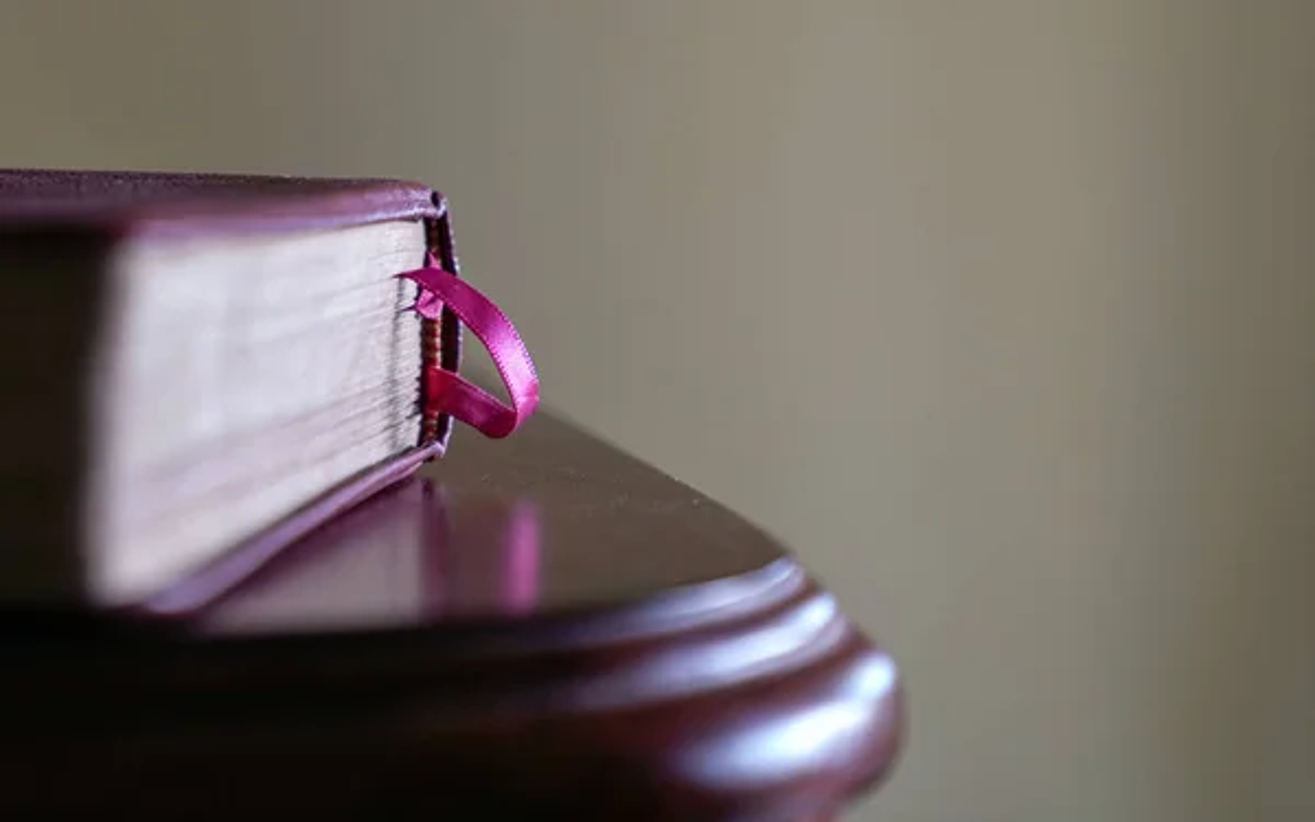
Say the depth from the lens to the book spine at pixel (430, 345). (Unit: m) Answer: 0.361 m
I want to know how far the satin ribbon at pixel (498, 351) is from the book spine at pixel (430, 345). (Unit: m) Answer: 0.018 m
